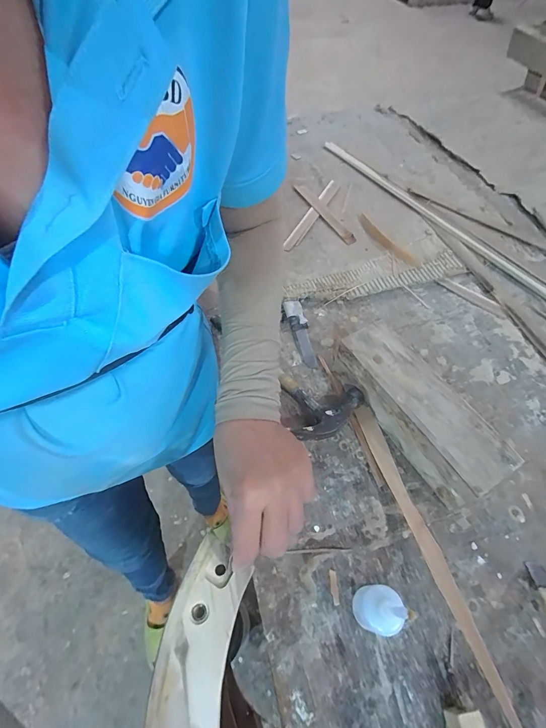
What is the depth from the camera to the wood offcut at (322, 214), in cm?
62.9
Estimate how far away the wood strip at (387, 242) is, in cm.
58.7
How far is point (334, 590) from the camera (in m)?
0.313
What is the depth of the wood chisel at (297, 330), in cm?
47.5
